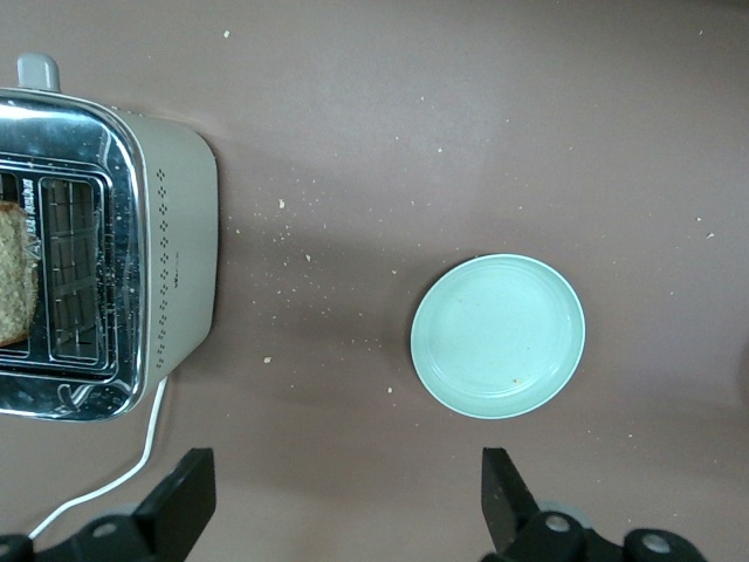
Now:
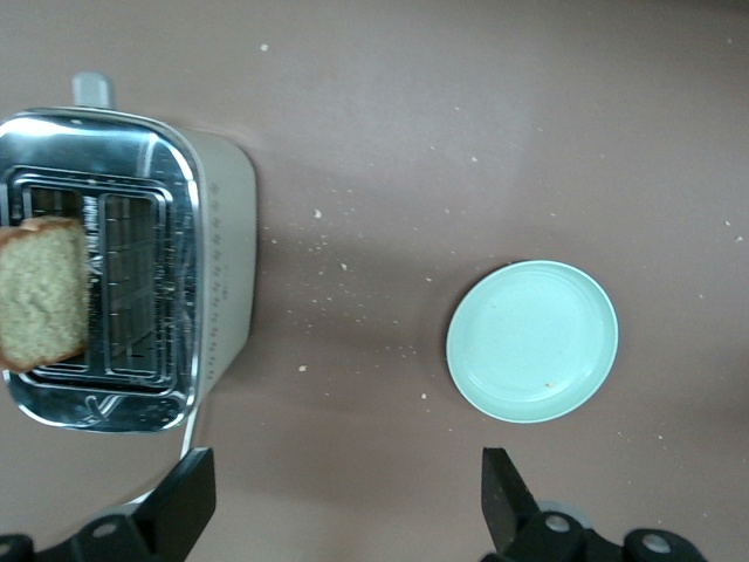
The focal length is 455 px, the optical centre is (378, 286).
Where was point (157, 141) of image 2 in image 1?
[95, 124]
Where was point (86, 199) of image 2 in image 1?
[25, 182]
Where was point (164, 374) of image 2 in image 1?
[107, 361]
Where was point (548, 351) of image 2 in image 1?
[515, 347]
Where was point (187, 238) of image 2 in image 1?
[128, 223]
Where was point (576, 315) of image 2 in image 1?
[543, 310]
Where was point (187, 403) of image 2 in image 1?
[133, 391]
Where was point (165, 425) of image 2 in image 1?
[110, 413]
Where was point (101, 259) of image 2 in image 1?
[39, 244]
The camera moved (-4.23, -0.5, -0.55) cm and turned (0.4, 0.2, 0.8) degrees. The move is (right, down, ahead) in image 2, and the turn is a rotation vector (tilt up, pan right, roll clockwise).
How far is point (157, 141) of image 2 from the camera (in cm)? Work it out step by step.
In image 1: (95, 124)
Lens distortion: small
Corrected for the turn = (95, 124) rotated by (-0.4, -0.2, -0.8) degrees = (91, 131)
Parallax in x = 91 - 157 = -66 px
Pixels from centre = 91 - 378 = -287 px
Depth = (focal length * move right - pixels from centre * move ahead) / parallax = (455 * (-4.23) - (-287) * (-0.55)) / (-66) = (-1924.65 - 157.85) / (-66) = -2082.5 / (-66) = 31.6 cm
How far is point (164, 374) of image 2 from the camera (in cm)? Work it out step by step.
In image 1: (107, 361)
Lens distortion: small
Corrected for the turn = (107, 361) rotated by (-0.4, -0.2, -0.8) degrees = (106, 368)
Parallax in x = 106 - 164 = -58 px
Pixels from centre = 106 - 378 = -272 px
Depth = (focal length * move right - pixels from centre * move ahead) / parallax = (455 * (-4.23) - (-272) * (-0.55)) / (-58) = (-1924.65 - 149.6) / (-58) = -2074.25 / (-58) = 35.8 cm
